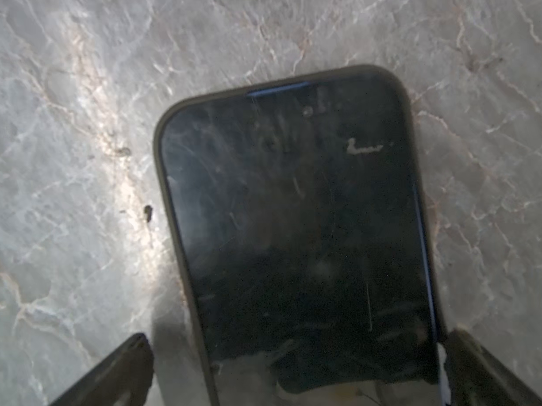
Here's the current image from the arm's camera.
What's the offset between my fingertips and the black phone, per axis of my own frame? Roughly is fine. left by 0.00 m, up by 0.05 m, forward by 0.02 m
